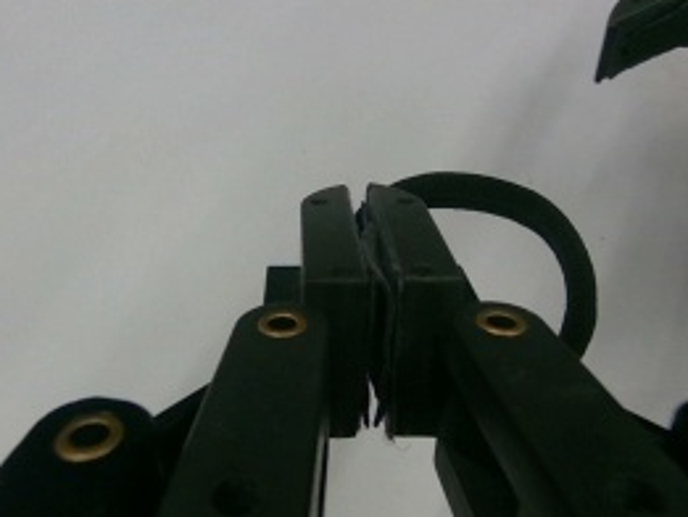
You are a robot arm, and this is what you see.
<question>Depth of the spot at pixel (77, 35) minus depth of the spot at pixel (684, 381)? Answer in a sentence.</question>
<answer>With the spot at pixel (684, 381) set to zero depth, the spot at pixel (77, 35) sits at 8.8 centimeters.</answer>
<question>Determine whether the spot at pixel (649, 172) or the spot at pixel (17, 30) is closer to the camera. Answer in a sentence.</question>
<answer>Between the spot at pixel (649, 172) and the spot at pixel (17, 30), the lens is nearest to the spot at pixel (649, 172).</answer>
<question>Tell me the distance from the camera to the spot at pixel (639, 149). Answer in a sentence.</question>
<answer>Seen from the camera, the spot at pixel (639, 149) lies at a depth of 24.8 centimeters.</answer>
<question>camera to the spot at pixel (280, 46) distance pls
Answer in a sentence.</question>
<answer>The distance from the camera to the spot at pixel (280, 46) is 28.0 centimeters.</answer>
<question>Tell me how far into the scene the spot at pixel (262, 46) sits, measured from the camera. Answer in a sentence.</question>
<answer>Looking through the camera, the spot at pixel (262, 46) is about 28.0 centimeters away.</answer>
